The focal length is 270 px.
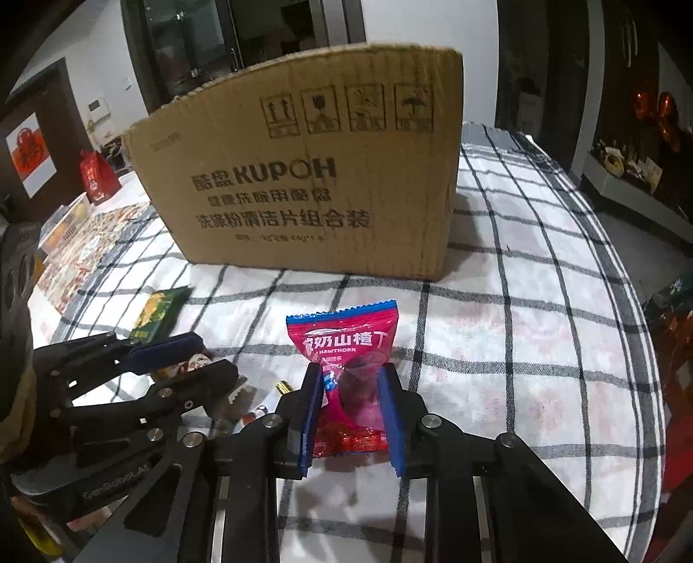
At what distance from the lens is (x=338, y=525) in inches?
3.94

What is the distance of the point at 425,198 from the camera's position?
132mm

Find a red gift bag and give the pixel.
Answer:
(98,177)

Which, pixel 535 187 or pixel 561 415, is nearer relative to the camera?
pixel 561 415

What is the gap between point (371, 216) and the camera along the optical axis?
0.149 m

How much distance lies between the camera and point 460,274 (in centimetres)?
19.0

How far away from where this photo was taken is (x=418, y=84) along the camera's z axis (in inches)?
3.29

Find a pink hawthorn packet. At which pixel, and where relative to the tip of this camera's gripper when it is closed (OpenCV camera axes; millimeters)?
(346,346), offset (-3, -14, -7)

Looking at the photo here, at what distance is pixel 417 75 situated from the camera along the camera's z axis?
80 mm

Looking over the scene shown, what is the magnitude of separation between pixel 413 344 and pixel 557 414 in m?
0.107

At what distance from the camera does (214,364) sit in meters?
0.129

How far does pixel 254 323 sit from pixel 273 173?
105 mm

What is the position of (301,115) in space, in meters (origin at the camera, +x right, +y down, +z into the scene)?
(-0.024, -0.088, 0.105)

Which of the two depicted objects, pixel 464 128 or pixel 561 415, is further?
pixel 464 128

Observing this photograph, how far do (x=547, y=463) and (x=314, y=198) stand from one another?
0.208 m

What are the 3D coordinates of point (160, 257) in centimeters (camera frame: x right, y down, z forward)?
(-22.8, -4.9, 25.9)

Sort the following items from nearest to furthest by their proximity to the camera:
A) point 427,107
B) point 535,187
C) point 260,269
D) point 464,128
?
point 427,107
point 260,269
point 535,187
point 464,128

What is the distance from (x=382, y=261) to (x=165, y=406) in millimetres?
154

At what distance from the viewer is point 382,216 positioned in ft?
0.485
